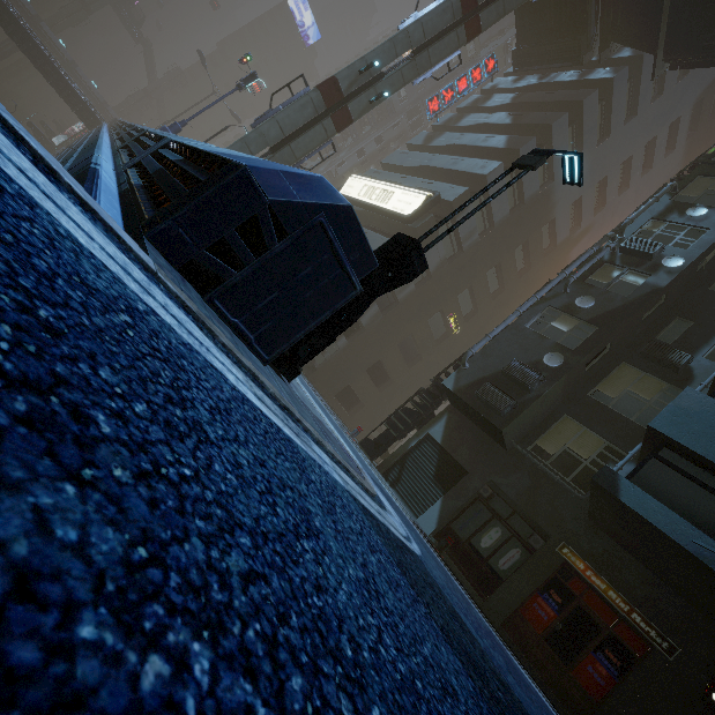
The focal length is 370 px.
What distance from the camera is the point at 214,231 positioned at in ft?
12.2

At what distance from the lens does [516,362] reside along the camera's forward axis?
13102 millimetres

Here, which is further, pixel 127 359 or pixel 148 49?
pixel 148 49

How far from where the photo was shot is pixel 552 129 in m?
24.8

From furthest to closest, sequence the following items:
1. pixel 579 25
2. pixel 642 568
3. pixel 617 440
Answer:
pixel 579 25 → pixel 617 440 → pixel 642 568

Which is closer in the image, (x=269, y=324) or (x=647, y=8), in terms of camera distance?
(x=269, y=324)

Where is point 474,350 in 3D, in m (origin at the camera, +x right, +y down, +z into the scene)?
(4.37, -0.26, 13.84)

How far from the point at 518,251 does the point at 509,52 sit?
3920 centimetres

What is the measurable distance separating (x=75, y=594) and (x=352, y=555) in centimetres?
164

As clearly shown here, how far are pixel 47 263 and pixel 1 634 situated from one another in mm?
1113

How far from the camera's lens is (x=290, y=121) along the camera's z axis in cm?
1757

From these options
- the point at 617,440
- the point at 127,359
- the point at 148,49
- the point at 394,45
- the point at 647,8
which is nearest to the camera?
the point at 127,359

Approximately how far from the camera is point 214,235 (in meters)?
3.72

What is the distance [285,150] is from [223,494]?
2024 cm

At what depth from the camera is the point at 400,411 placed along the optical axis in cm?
1609

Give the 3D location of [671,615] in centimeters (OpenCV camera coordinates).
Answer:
(766, 628, 904)

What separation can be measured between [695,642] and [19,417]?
13.3 metres

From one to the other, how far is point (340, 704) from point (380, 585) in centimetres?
123

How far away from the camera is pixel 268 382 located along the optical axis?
3.72 m

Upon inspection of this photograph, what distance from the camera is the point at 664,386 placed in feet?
41.0

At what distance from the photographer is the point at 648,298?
42.6ft

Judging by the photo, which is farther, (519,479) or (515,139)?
(515,139)

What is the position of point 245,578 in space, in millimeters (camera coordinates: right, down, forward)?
(-265, 521, 876)
